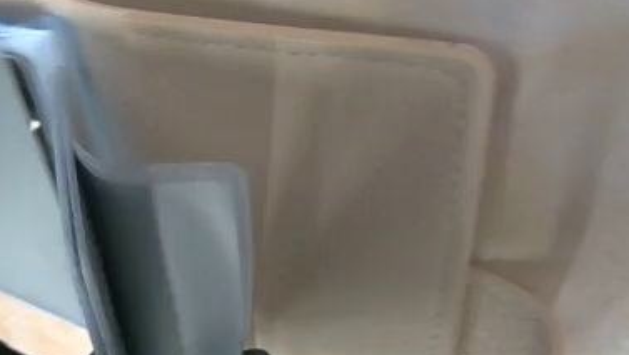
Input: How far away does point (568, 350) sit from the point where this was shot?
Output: 127mm
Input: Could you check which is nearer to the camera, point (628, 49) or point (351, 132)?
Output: Point (628, 49)
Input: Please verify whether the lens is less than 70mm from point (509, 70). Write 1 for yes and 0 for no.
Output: 0
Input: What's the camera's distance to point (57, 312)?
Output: 197mm
